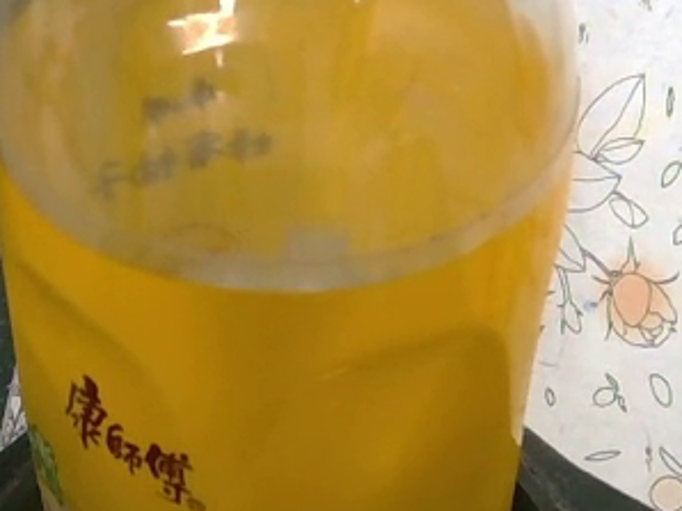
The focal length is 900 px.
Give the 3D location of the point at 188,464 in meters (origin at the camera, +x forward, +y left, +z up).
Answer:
(0.074, 0.013, -0.017)

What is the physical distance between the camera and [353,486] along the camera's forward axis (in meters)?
0.08

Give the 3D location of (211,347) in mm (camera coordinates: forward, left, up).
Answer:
(68, 10, -7)

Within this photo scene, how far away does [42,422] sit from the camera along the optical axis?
8.4cm

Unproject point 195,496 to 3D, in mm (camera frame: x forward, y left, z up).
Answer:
(76, 12, -21)

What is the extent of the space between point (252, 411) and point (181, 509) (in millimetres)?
13

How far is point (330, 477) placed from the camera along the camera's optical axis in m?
0.08

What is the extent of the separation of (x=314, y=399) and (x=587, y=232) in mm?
173

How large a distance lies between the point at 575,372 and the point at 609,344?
0.01 meters

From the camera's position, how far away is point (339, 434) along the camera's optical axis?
0.07 meters

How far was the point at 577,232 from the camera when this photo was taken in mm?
231

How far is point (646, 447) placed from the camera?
0.22 meters

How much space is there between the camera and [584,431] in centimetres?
22.4

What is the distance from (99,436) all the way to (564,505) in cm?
5.1

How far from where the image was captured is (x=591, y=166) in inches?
9.20

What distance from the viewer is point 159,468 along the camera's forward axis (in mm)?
75
